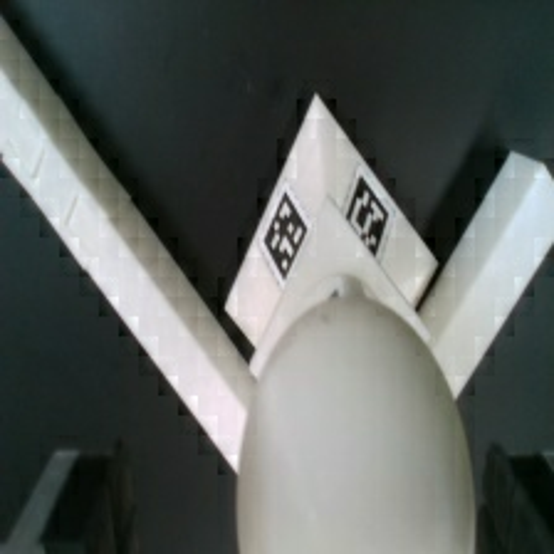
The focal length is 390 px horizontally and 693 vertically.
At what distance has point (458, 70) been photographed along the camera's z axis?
0.207m

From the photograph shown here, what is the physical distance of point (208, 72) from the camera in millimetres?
212

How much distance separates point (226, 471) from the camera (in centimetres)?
25.0

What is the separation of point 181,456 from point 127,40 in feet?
0.467

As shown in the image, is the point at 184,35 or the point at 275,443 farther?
the point at 184,35

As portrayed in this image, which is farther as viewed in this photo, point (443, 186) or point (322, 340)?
point (443, 186)

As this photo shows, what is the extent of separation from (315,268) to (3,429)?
0.221 m

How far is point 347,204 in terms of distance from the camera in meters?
0.197

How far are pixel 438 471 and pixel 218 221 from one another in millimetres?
162

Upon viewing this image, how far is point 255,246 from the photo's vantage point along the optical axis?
215mm

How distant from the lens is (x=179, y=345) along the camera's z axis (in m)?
0.209

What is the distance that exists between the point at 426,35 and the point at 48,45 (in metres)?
0.203

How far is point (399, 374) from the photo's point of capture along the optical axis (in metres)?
0.088

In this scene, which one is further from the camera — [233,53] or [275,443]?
[233,53]

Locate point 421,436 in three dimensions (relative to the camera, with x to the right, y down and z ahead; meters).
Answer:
(0.030, 0.020, 0.085)

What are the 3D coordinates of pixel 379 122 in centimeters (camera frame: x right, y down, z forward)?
(5.4, -4.6, 21.3)

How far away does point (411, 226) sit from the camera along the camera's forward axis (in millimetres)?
207

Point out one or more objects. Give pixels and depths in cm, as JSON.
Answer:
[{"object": "rails", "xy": [112, 218], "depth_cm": 20.5}]
